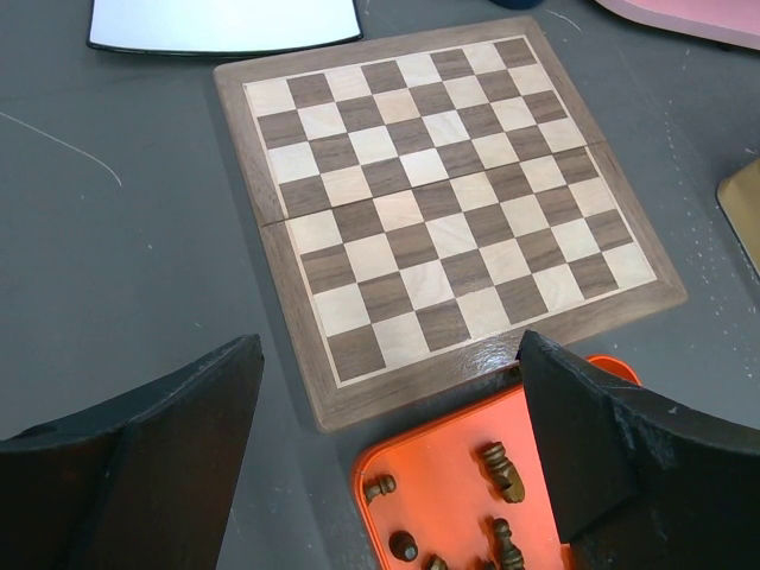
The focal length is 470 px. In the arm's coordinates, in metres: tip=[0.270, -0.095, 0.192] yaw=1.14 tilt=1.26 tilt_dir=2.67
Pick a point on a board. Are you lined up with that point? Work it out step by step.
Board: at (444, 202)
Where the gripper would land, going straight down: (360, 407)
Error right in the image ~ 0.058 m
Error up in the image ~ 0.147 m
Image right, in the arm's axes = (cos(yaw), sin(yaw)) = (cos(1.14), sin(1.14)) = (0.418, 0.909)
Image up, in the arm's axes = (-sin(yaw), cos(yaw)) = (-0.909, 0.418)
Move = error right * image right + error up * image up = 0.058 * (0.418, 0.909) + 0.147 * (-0.909, 0.418) = (-0.109, 0.114) m
Goal = tip + move = (0.270, -0.095) + (-0.109, 0.114) = (0.161, 0.019) m
Length of the move = sqrt((-0.109)**2 + 0.114**2) = 0.158 m
Lined up (within 0.02 m)? 0.158 >= 0.02, so no
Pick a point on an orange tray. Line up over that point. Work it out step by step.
Orange tray: at (444, 501)
Where the gripper would land, going straight down: (360, 407)
Error right in the image ~ 0.057 m
Error up in the image ~ -0.055 m
Image right, in the arm's axes = (cos(yaw), sin(yaw)) = (cos(1.14), sin(1.14)) = (0.418, 0.909)
Image up, in the arm's axes = (-sin(yaw), cos(yaw)) = (-0.909, 0.418)
Move = error right * image right + error up * image up = 0.057 * (0.418, 0.909) + (-0.055) * (-0.909, 0.418) = (0.074, 0.029) m
Goal = tip + move = (0.270, -0.095) + (0.074, 0.029) = (0.344, -0.066) m
Length of the move = sqrt(0.074**2 + 0.029**2) = 0.079 m
Lined up already (within 0.02 m)? 0.079 >= 0.02, so no
